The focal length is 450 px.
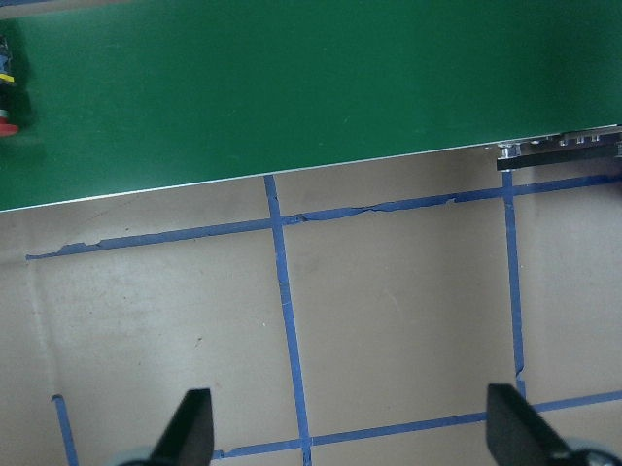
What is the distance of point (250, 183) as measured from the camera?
0.45 m

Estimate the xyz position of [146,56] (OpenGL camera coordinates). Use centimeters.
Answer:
(-13.3, 14.1, -36.1)

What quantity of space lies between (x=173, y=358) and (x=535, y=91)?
0.42m

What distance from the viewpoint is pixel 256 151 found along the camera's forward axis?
0.37 m

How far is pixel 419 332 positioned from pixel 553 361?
15.3 cm

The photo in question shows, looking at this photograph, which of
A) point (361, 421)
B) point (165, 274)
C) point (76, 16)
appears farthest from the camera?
point (361, 421)

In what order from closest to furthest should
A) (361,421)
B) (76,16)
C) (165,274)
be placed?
(76,16), (165,274), (361,421)

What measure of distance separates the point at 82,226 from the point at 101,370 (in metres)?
0.15

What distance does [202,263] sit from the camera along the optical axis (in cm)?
45.8

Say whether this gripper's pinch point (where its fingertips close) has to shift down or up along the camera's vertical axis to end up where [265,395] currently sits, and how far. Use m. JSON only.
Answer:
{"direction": "down", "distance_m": 0.115}

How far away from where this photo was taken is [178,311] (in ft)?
1.52

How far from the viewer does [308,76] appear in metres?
0.37

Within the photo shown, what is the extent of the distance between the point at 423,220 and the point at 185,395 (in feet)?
1.01

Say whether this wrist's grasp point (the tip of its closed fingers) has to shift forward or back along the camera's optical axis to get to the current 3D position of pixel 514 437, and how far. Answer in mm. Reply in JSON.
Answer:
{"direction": "back", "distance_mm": 36}

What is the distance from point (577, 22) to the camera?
0.37 metres

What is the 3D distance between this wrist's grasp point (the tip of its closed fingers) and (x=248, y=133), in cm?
25.9

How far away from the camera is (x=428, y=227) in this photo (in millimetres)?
463

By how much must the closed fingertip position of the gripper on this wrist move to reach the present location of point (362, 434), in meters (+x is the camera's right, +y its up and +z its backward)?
(0.042, -0.161, -0.329)

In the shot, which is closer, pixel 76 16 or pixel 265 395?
pixel 76 16

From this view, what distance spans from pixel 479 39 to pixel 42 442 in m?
0.58

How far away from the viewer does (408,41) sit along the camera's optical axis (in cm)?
36.9

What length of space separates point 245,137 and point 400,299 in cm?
23.2

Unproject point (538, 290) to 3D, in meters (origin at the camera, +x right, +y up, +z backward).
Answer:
(0.238, -0.061, -0.477)

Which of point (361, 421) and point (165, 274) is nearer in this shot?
point (165, 274)

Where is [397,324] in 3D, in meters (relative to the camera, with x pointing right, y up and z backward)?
(0.089, -0.096, -0.475)

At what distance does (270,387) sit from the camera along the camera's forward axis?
1.570ft

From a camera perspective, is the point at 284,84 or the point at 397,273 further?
the point at 397,273
